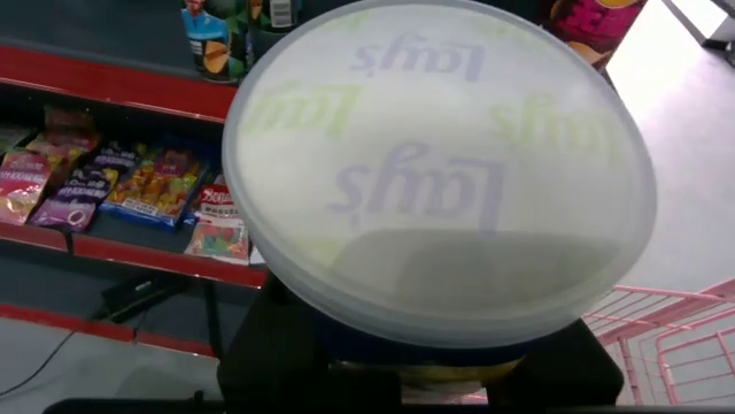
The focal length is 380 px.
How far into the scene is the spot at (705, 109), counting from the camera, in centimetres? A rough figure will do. Roughly 208 centimetres.
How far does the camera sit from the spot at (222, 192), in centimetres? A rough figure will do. Roughly 79 centimetres.
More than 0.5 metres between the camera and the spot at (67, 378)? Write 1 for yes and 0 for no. 1
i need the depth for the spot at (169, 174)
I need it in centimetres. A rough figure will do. Roughly 81 centimetres.
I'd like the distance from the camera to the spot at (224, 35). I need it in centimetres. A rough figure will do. Roughly 37 centimetres.
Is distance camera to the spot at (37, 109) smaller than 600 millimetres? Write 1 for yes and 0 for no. 0
